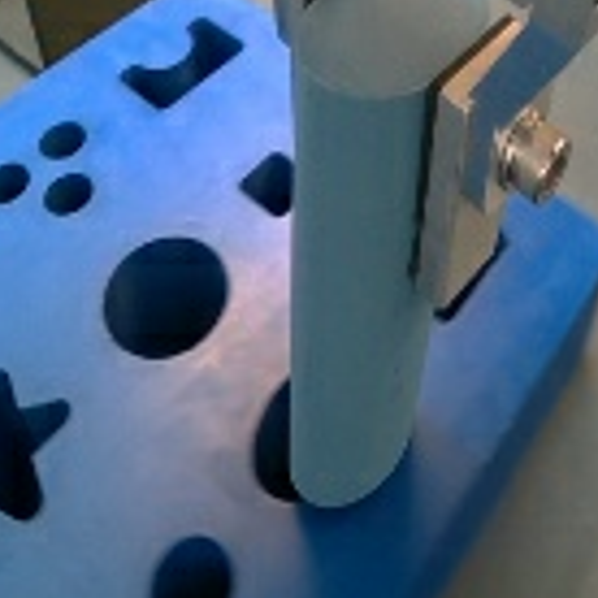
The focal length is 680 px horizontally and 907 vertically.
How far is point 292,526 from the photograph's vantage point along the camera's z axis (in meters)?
0.187

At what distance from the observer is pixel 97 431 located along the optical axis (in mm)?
206

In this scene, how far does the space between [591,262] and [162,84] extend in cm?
18.9

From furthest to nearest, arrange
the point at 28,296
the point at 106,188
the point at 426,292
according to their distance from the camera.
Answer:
the point at 106,188, the point at 28,296, the point at 426,292

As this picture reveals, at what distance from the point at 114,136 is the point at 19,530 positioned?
5.19 inches

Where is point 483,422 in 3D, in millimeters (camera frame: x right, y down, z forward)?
(56, 28, 202)

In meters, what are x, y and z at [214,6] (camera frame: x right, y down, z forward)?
(-0.039, -0.103, 0.328)

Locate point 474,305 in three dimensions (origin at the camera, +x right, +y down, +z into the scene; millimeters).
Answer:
(59, 2, 226)

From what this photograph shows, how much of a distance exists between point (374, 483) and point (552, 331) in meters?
0.078

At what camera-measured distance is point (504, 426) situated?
0.201 meters

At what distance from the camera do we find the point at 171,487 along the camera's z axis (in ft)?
0.641

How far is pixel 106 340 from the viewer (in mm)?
225

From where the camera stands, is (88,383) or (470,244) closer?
(470,244)

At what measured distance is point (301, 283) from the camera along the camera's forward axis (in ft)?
0.484

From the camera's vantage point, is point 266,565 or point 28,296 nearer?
point 266,565

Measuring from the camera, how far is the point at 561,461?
9.80 inches

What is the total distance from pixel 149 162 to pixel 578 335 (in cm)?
17.0

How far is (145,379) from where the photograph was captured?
0.216 meters

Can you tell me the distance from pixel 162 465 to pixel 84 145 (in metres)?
0.122

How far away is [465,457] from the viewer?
0.196 meters

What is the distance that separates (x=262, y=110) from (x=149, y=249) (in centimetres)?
6.9

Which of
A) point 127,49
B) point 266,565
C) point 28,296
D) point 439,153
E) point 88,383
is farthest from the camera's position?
point 127,49

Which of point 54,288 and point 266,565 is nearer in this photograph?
point 266,565
